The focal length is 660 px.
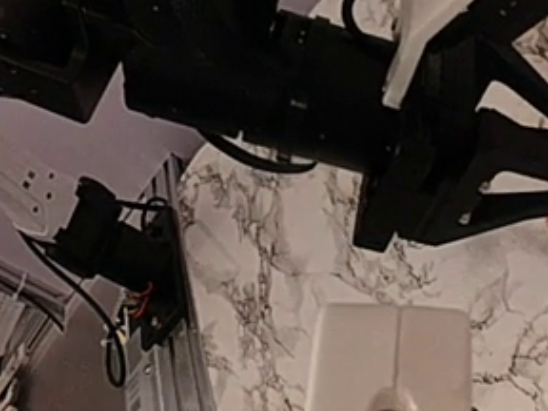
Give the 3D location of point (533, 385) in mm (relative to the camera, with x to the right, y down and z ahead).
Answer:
(118, 87, 284)

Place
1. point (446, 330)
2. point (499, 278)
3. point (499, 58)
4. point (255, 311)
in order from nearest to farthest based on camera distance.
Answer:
1. point (446, 330)
2. point (499, 58)
3. point (499, 278)
4. point (255, 311)

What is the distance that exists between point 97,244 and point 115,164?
0.840 ft

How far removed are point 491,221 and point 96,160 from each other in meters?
0.685

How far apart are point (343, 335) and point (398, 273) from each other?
1.090ft

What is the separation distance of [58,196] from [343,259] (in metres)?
0.281

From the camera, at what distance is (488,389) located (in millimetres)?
304

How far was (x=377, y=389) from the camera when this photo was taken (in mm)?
74

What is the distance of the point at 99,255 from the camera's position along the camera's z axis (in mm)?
640

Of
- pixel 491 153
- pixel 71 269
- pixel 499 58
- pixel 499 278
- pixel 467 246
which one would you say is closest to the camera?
pixel 491 153

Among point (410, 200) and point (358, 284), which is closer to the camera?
point (410, 200)

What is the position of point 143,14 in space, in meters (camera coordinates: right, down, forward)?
(-0.043, -0.060, 0.203)

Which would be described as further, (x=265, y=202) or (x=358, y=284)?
(x=265, y=202)

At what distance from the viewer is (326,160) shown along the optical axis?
0.843ft

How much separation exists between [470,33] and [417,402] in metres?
0.167

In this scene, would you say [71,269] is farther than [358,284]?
Yes

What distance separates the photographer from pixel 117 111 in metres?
0.833

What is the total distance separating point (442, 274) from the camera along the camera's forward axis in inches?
14.56

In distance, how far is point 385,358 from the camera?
76 mm

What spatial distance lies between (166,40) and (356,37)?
0.077 metres

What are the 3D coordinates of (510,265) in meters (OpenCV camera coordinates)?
(0.123, 0.034, 0.329)

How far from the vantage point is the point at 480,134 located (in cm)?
22.8

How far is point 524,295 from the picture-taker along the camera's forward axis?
312 millimetres
